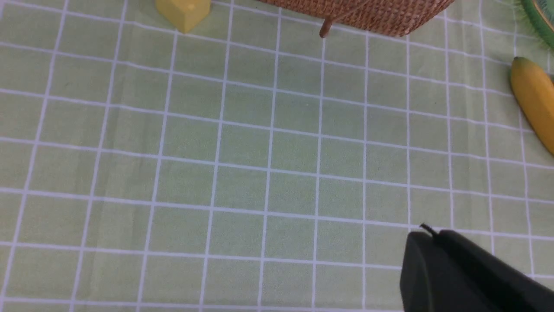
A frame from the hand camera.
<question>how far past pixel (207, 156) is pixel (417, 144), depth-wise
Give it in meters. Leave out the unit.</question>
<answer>0.07</answer>
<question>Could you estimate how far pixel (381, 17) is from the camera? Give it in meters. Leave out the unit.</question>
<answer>0.39</answer>
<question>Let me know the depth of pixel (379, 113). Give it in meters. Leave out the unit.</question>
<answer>0.41</answer>
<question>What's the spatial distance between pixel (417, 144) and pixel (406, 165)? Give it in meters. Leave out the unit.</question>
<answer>0.03</answer>
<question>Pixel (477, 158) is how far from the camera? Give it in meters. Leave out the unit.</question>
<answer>0.44</answer>
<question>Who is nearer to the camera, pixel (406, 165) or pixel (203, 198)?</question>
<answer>pixel (203, 198)</answer>
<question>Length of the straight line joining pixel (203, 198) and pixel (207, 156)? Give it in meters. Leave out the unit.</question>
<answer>0.04</answer>
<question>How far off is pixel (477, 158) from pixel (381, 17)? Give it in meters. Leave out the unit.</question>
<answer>0.19</answer>
